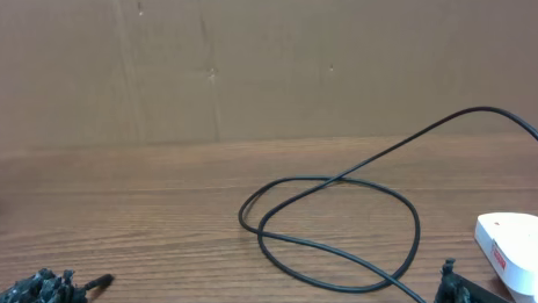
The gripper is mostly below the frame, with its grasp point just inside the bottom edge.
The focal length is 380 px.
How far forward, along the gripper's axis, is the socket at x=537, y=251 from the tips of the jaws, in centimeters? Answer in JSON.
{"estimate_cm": 16}
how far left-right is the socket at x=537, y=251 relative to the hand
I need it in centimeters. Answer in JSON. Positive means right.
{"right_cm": 21}
